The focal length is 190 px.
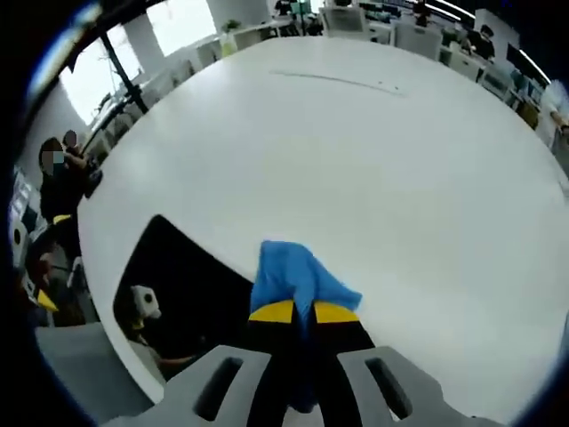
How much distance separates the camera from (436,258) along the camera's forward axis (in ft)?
0.434

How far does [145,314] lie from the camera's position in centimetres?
13.2

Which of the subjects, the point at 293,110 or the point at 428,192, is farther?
the point at 293,110

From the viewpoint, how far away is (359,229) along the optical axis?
6.12 inches

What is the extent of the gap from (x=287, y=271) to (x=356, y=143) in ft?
0.558

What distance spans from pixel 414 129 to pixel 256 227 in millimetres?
256

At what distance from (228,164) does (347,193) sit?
141 mm

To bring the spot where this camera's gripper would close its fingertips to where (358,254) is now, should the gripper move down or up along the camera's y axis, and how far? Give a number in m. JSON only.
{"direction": "up", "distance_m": 0.024}

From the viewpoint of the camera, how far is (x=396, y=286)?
0.422 ft

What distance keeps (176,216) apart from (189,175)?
0.061 meters

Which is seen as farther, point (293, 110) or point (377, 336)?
point (293, 110)

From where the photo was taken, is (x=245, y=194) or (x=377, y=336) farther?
(x=245, y=194)

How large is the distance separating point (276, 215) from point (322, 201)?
45mm

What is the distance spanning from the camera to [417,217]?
15.3 cm

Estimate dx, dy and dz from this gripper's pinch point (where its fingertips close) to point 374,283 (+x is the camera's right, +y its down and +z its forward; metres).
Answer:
(0.054, -0.003, 0.005)

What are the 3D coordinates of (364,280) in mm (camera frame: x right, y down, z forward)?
(56, 50, 135)

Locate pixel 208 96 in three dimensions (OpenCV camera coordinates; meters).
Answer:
(-0.195, -0.279, 0.339)

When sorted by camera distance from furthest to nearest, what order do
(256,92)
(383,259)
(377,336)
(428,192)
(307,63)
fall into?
(307,63) > (256,92) > (428,192) > (383,259) > (377,336)

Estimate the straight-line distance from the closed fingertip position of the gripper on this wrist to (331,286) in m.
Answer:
0.023

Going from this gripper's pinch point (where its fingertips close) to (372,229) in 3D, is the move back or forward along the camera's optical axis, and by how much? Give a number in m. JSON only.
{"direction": "forward", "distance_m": 0.026}

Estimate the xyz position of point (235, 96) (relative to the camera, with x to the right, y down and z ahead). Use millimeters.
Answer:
(-115, -241, 308)

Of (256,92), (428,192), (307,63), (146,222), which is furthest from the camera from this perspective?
(307,63)

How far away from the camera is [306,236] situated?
158 mm

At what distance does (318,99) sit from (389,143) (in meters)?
0.142

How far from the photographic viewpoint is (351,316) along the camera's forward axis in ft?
0.282

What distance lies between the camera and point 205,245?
165 mm

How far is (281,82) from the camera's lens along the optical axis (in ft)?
1.028
